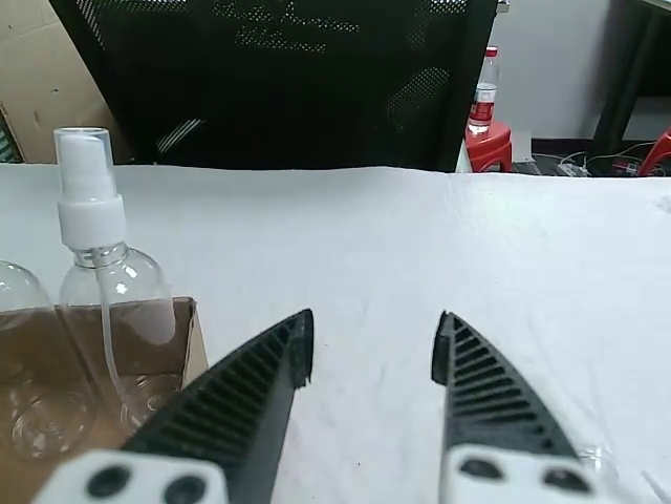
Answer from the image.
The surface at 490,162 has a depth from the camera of 134.2 centimetres.
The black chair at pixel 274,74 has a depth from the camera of 51.7 centimetres.
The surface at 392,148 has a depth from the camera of 58.5 centimetres.
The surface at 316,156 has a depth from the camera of 59.5 centimetres.
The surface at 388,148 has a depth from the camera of 58.5 centimetres.
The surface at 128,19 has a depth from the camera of 49.9 centimetres.
